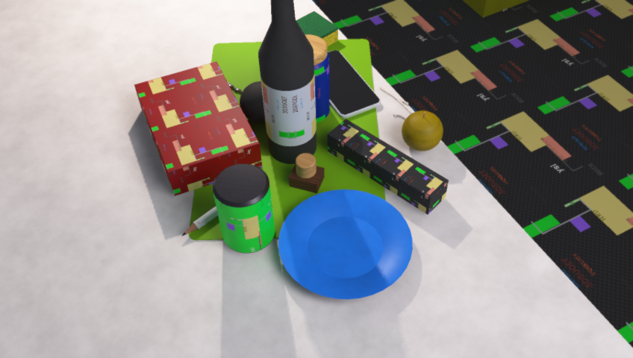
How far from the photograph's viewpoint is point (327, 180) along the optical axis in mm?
1024

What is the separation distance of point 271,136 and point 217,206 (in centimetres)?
17.8

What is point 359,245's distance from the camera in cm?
94.1

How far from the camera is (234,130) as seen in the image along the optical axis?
1021mm

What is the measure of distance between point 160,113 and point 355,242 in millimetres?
365

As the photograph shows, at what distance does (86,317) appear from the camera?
88.4 centimetres

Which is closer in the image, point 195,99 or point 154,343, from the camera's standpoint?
point 154,343

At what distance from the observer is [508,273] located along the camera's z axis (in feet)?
2.995

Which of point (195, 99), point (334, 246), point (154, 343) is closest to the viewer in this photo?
point (154, 343)

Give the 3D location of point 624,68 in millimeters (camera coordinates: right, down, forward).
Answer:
(1077, -388, 2383)

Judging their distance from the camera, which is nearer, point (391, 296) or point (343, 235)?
point (391, 296)

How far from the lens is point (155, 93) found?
1079 millimetres

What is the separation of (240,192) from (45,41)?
0.629 m

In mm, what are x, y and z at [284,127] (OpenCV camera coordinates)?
(-46, -75, 988)

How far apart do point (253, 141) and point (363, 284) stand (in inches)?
10.74

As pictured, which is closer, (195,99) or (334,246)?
(334,246)

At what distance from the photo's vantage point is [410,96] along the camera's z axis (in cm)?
231.4

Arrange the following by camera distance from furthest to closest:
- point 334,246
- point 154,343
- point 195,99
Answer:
1. point 195,99
2. point 334,246
3. point 154,343

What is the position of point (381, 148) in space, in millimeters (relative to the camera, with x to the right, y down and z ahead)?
(97, -46, 1011)

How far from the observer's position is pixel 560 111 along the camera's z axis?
2250 mm

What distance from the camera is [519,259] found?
927mm

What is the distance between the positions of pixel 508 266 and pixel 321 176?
0.294 m

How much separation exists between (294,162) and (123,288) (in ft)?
1.025
